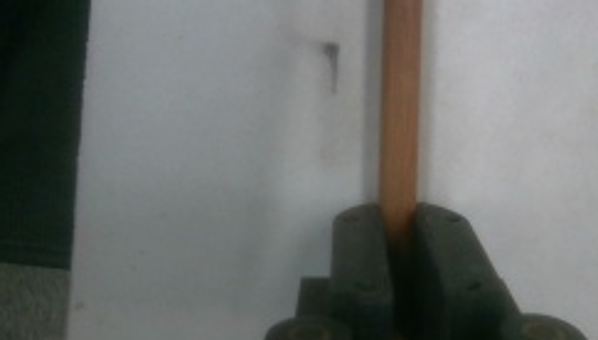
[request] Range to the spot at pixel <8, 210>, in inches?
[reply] Depth: 9.5 in.
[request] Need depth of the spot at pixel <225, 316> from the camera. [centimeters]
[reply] The spot at pixel <225, 316> sits about 11.2 cm away.
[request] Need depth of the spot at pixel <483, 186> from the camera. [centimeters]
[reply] Looks like 10.5 cm.
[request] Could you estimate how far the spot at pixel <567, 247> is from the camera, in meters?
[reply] Estimated at 0.106 m.
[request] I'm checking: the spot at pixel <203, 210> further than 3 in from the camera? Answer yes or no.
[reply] Yes.
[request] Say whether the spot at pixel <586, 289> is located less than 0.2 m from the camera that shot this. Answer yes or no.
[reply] Yes.
